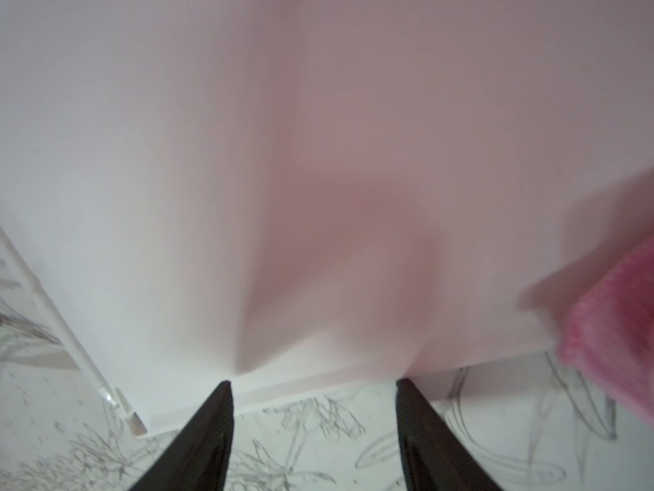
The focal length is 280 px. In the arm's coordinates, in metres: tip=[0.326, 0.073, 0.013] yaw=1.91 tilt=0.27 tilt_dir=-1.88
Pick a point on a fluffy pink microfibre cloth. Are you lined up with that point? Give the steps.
Fluffy pink microfibre cloth: pixel (637, 331)
Where the gripper would land: (320, 381)
Offset right in the image: about 0.083 m
Offset up in the image: about 0.036 m
Image right, in the arm's axes = (cos(yaw), sin(yaw)) = (cos(1.91), sin(1.91)) = (-0.333, 0.943)
Image up, in the arm's axes = (-sin(yaw), cos(yaw)) = (-0.943, -0.333)
Move = offset right * image right + offset up * image up = 0.083 * (-0.333, 0.943) + 0.036 * (-0.943, -0.333) = (-0.062, 0.066) m
New position = tip + move = (0.326, 0.073) + (-0.062, 0.066) = (0.264, 0.139) m
Length of the move = sqrt((-0.062)^2 + 0.066^2) = 0.091 m
Lined up (within 0.02 m)? 0.091 >= 0.02, so no
